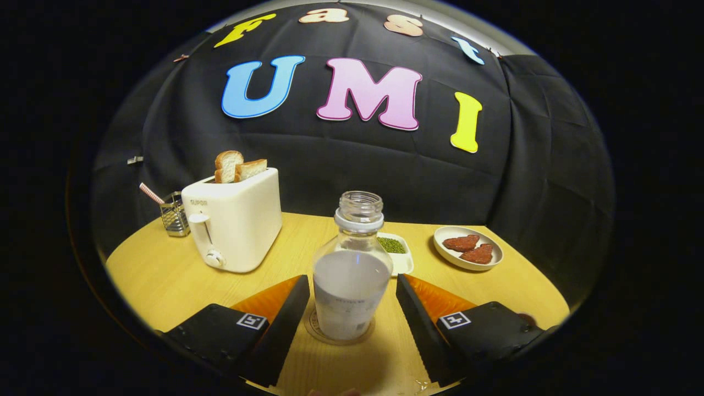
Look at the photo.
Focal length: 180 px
**Question:** What's the distance to point <337, 103> from the camera position, in cm?
**Answer:** Roughly 47.4 cm.

**Question:** Quick sanity check: point <270, 125> more than 97 cm out from the camera?
**Answer:** Nope.

**Question:** From where this photo was taken, how far away is point <224, 185>, in cm?
**Answer:** Roughly 20.2 cm.

**Question:** When you look at this picture and think about how far things are from the camera, which would you say is nearer, point <380, 338> or point <290, 274>?
**Answer:** Point <380, 338>.

**Question:** What's the camera depth reading for point <308, 128>, in cm?
**Answer:** Roughly 49.6 cm.

**Question:** How far does point <409, 312> sit from point <337, 103>, in cm?
**Answer:** Roughly 59.2 cm.

**Question:** How distant is point <224, 185> from point <380, 338>, in cm?
**Answer:** Roughly 31.2 cm.

